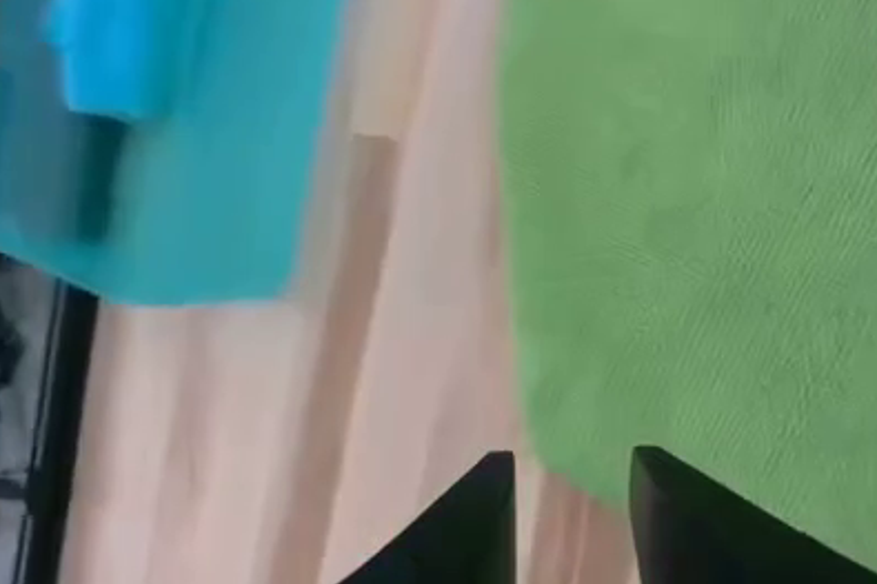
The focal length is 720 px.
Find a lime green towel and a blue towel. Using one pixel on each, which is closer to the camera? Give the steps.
Lime green towel: at (853, 149), depth ≈ 18.8 cm
Blue towel: at (118, 5), depth ≈ 33.3 cm
Depths: 18.8 < 33.3
Closer: lime green towel
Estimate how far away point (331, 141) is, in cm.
30.9
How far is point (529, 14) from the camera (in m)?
0.252
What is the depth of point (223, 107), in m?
0.350
